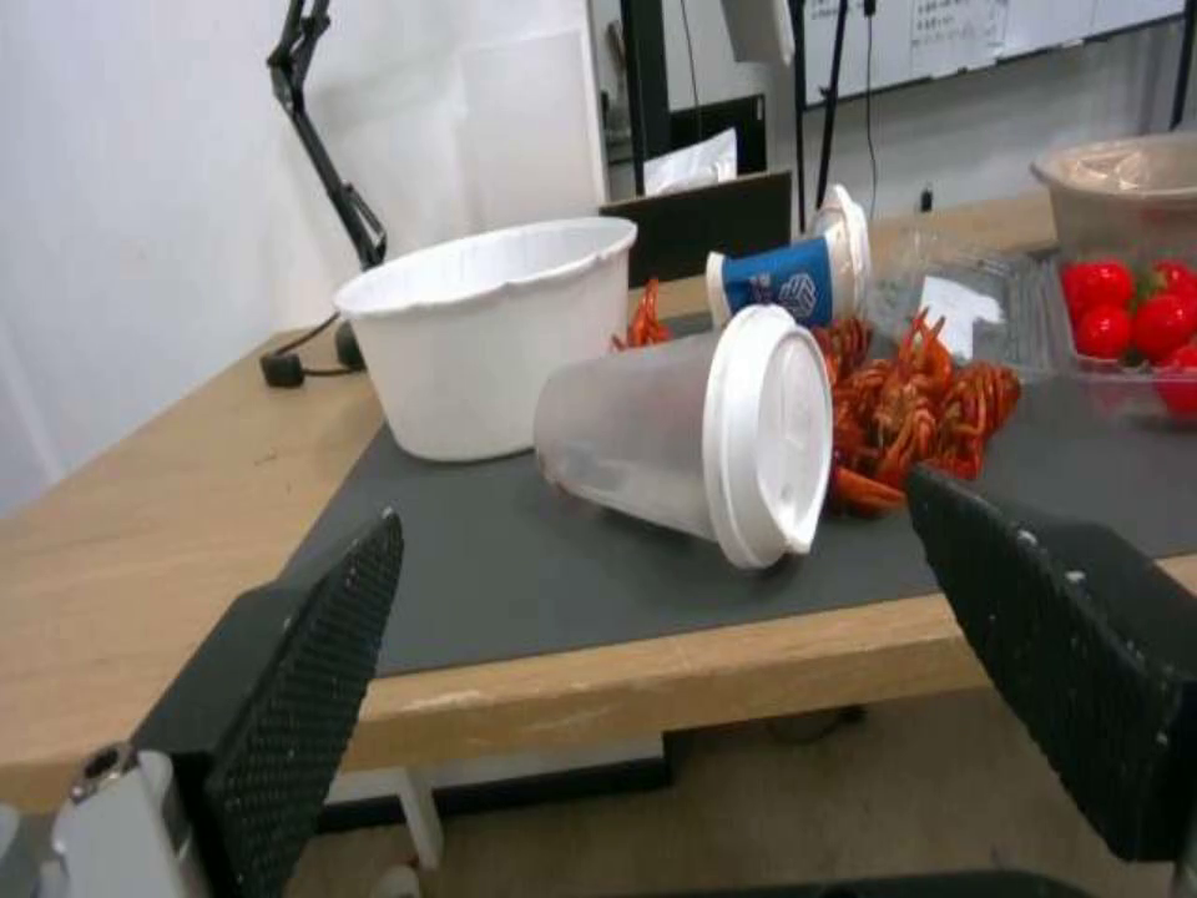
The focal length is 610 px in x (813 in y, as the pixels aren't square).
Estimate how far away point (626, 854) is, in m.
1.06
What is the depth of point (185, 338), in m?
0.87
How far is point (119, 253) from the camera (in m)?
0.83
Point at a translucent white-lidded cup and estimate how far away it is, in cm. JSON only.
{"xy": [696, 434], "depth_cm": 25.0}
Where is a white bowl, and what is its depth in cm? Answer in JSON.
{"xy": [468, 322], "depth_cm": 37.1}
